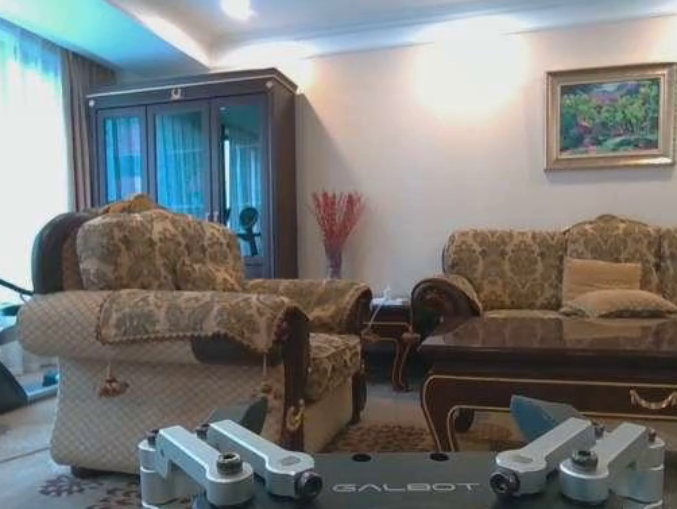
Can you tell how far the point at 149,158 is from the camera?
[A] 54.6 ft
[B] 26.6 ft
[C] 112.1 ft
[D] 13.0 ft
[D]
For this image, determine the depth of the point at 460,61.
[A] 21.5 ft
[B] 12.1 ft
[B]
Say the depth of the point at 26,205.
[A] 2.3 ft
[B] 12.2 ft
[C] 7.0 ft
[D] 4.1 ft
[B]
Compute the depth difference, the point at 457,7 minus the point at 328,428.
[A] 9.0 ft
[B] 5.3 ft
[C] 3.1 ft
[B]
Tell me the distance from the viewpoint to the point at 165,3.
[A] 24.9 ft
[B] 11.9 ft
[B]
Estimate depth: the point at 639,174.
[A] 22.5 ft
[B] 5.3 ft
[C] 10.9 ft
[C]
